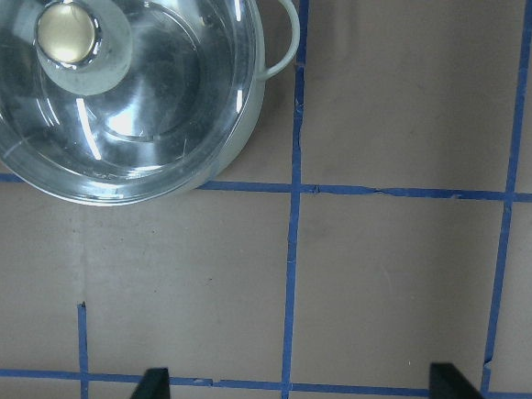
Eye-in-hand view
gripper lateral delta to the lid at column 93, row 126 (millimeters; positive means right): -180
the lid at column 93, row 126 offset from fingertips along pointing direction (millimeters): 269
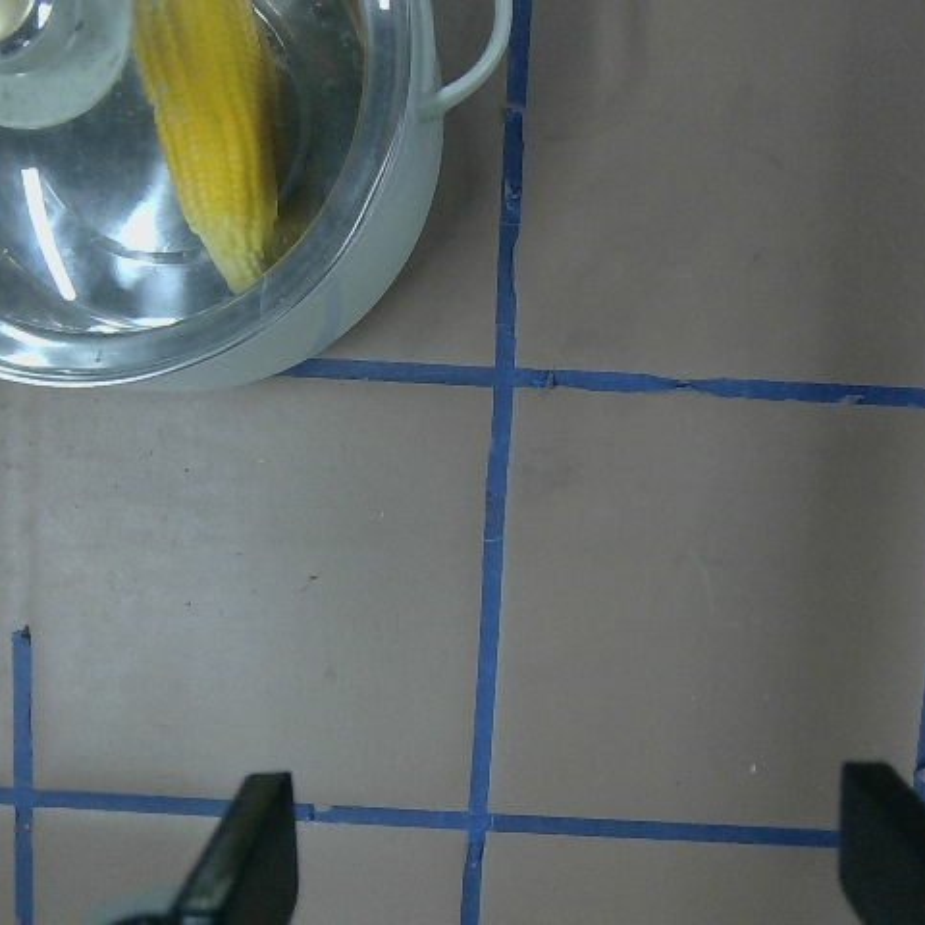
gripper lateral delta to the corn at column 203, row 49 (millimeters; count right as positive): -128
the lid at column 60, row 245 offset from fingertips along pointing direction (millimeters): 261
